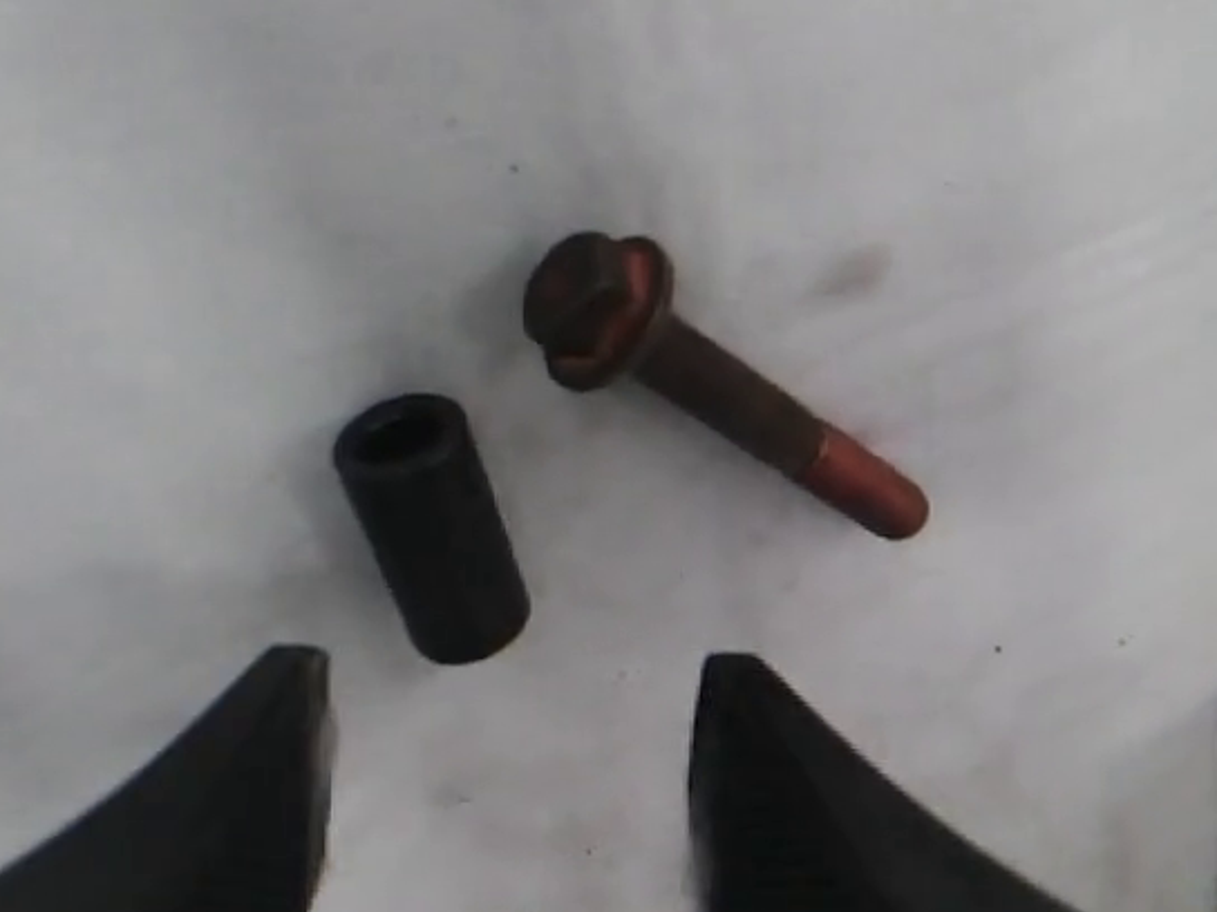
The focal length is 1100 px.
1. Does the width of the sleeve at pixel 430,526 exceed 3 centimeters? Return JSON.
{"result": false}
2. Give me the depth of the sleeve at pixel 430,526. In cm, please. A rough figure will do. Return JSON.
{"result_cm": 14}
